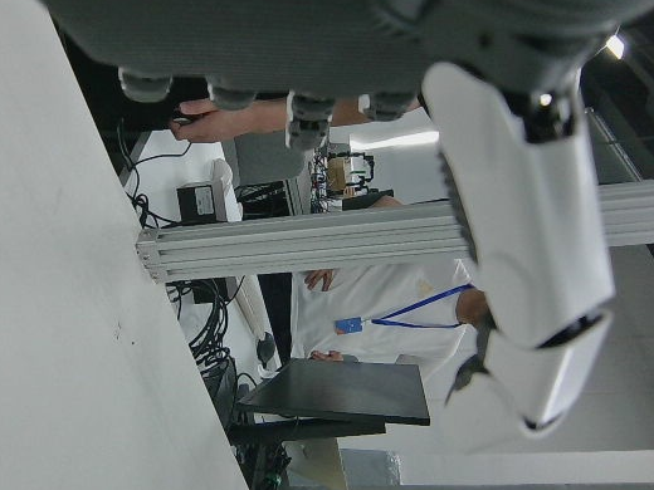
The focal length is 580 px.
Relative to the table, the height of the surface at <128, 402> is zero centimetres.
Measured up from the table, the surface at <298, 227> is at nineteen centimetres.
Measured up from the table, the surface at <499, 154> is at thirty-two centimetres.
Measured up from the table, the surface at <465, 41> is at thirty centimetres.
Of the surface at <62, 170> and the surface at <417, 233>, the surface at <417, 233> is higher.
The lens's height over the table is twenty-nine centimetres.
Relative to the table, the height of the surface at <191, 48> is twenty-six centimetres.
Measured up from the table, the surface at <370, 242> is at twenty-seven centimetres.
